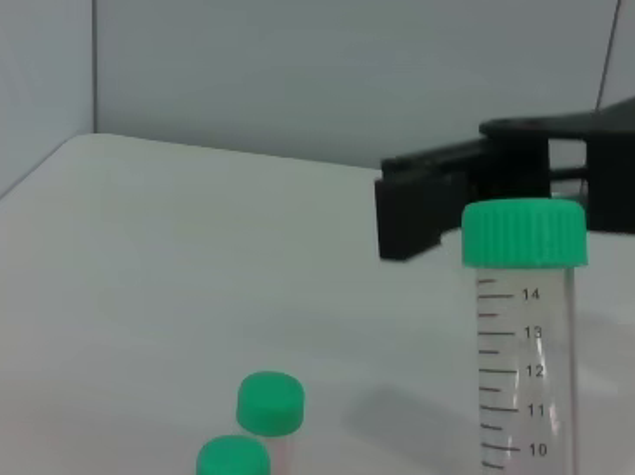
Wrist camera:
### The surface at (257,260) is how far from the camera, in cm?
The camera is 64.4 centimeters from the surface at (257,260).

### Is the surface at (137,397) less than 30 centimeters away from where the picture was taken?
no

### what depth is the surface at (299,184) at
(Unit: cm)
The depth is 75.4 centimeters.

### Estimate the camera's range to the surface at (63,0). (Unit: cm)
71.1 centimeters, roughly.

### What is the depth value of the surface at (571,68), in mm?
Roughly 732 millimeters from the viewpoint.

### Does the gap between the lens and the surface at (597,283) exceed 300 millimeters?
yes

